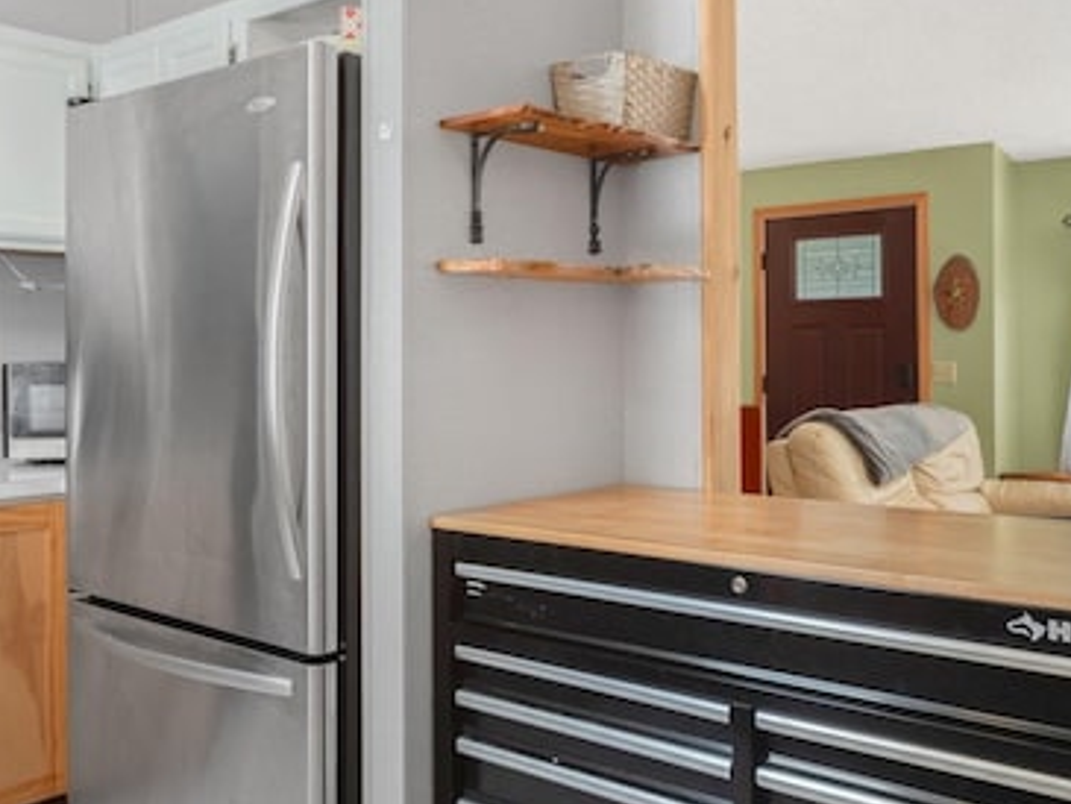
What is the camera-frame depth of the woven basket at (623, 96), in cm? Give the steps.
Opposite edges: (549, 73), (696, 106)
Actual size across the line of sight ≈ 27.9 cm
Apparent size = √((696 − 549)² + (106 − 73)²) = 151 px
Focal length ≈ 1110 px
Distance from the camera = focal length × actual size / apparent size = 1110 × 27.9 / 151 = 205.1 cm
